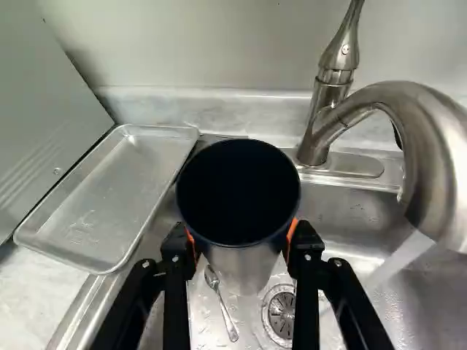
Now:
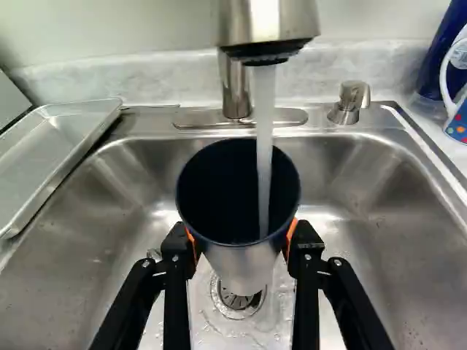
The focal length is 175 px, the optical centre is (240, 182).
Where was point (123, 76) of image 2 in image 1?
[202, 108]
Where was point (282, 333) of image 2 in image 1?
out of view
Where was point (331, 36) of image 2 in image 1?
hidden
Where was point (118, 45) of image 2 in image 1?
[202, 80]
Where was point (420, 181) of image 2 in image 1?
out of view
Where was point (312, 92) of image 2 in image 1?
[386, 139]
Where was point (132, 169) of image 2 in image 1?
hidden
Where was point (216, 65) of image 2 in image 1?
[295, 108]
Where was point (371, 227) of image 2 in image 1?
[429, 282]
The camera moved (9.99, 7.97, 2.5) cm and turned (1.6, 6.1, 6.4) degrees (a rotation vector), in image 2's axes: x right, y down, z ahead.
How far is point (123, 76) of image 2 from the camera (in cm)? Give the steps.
Match in image 1: (202, 108)
Lens distortion: small
Without the rotation = (202, 108) rotated by (-1.6, -6.1, -6.4) degrees = (175, 117)
Parallax in x = 175 - 123 = 52 px
Pixels from centre = 175 - 240 = -65 px
Depth = (focal length * move right - pixels from centre * move ahead) / parallax = (175 * 9.99 - (-65) * 2.5) / 52 = (1748.25 - (-162.5)) / 52 = 1910.75 / 52 = 36.7 cm
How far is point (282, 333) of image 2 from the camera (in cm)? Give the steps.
Match in image 1: out of view, so can't triangulate
Depth by eye ~ 29.7 cm
